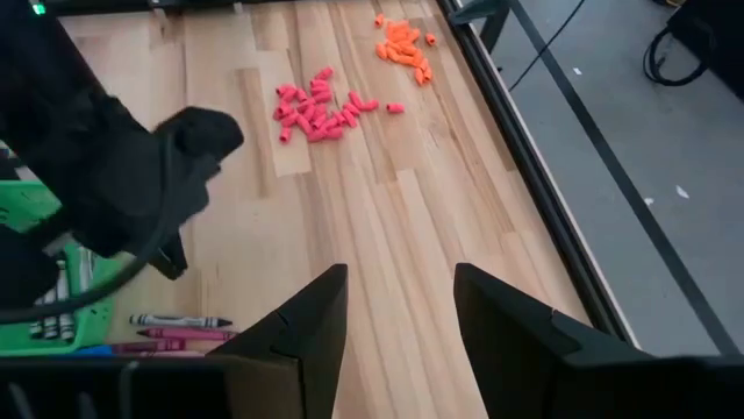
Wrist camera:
- A gripper heading camera-right to come level with the magenta crayon at <161, 333> halts here. Which error is this, stopped short or overshot? Return JSON.
- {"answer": "overshot"}
- If a tool sits on the right side of the magenta crayon at <161, 333> in the camera's view and pushes it sideways, will the magenta crayon at <161, 333> move away from the gripper? Return JSON.
- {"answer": "yes"}
